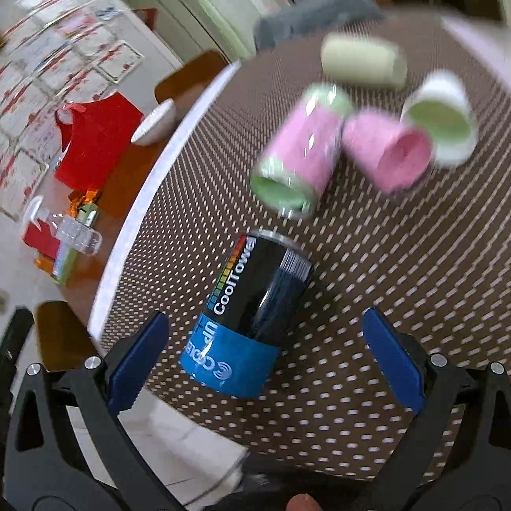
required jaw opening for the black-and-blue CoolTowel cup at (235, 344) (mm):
57
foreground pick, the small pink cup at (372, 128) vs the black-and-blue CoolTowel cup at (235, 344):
black-and-blue CoolTowel cup
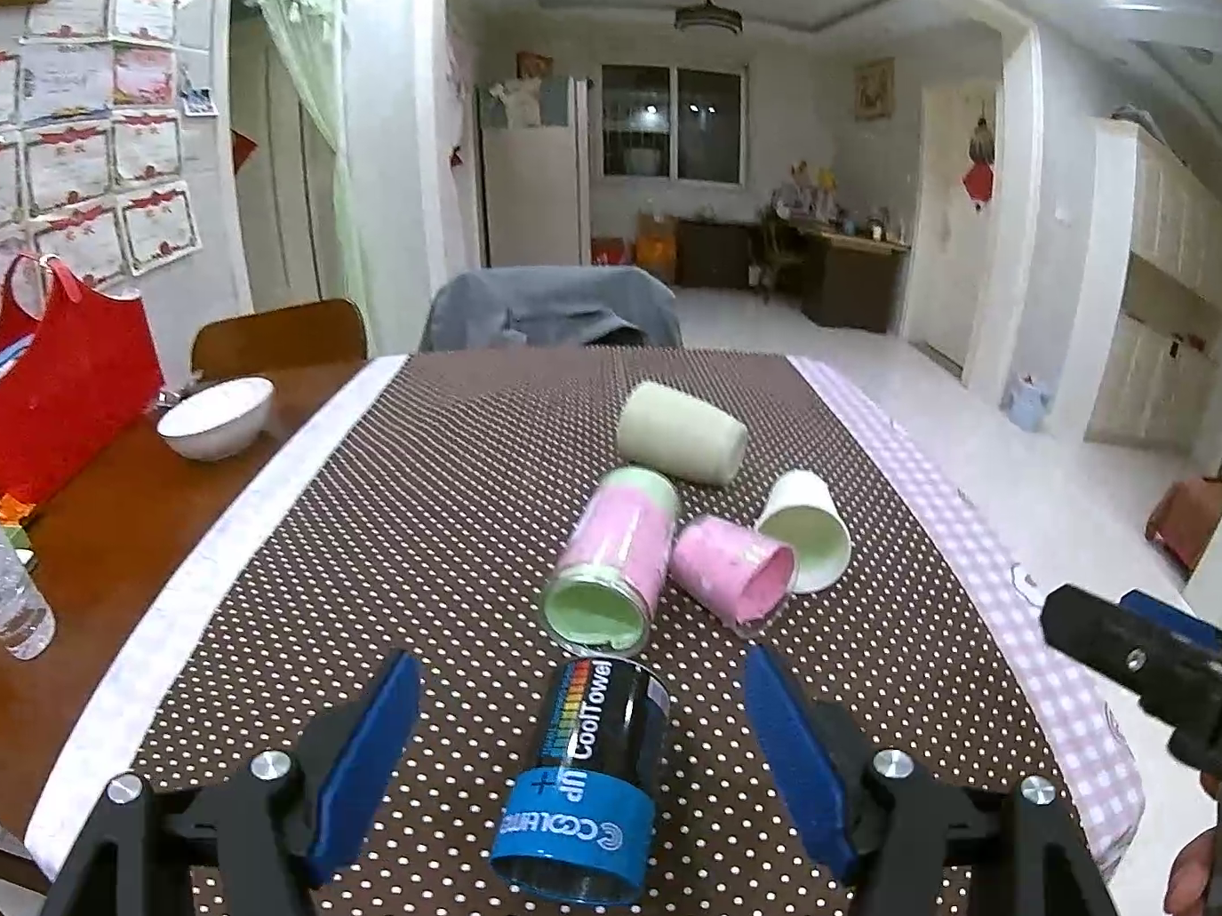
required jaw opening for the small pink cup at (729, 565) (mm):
58
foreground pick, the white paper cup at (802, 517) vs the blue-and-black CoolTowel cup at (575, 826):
blue-and-black CoolTowel cup
